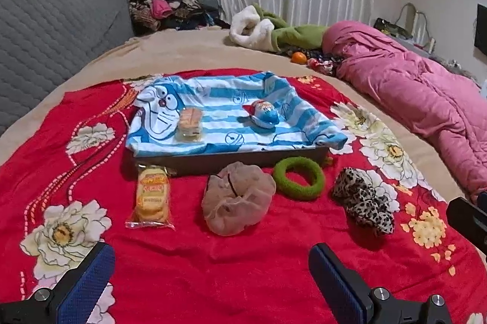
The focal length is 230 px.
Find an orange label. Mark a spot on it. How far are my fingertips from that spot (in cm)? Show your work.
Where the fingertips would meet: at (213, 237), depth ≈ 13.1 cm
Orange label: at (154, 179), depth ≈ 28.8 cm
Forward = object depth - fingertip depth = 28.8 - 13.1 = 15.7 cm
Right of the fingertips ≈ -7.5 cm
Down from the fingertips ≈ -3.1 cm
Distance = √(forward² + right² + down²) = √(15.7² + (-7.5)² + (-3.1)²) = 17.7 cm
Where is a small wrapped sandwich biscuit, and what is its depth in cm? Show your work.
Location: (190, 125)
Edges: (178, 123), (201, 125)
Span in pixels = √((201 - 178)² + (125 - 123)²) = 23 px
Actual span ≈ 3.8 cm
Depth = focal length × actual span / span in pixels = 230 × 3.8 / 23 = 38.0 cm
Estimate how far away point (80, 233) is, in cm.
23.3
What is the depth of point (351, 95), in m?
0.613
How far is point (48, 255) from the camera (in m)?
0.209
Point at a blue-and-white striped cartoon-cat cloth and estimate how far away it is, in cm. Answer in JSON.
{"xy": [223, 119], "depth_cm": 43.8}
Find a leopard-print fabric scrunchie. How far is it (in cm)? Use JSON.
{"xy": [364, 202], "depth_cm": 23.9}
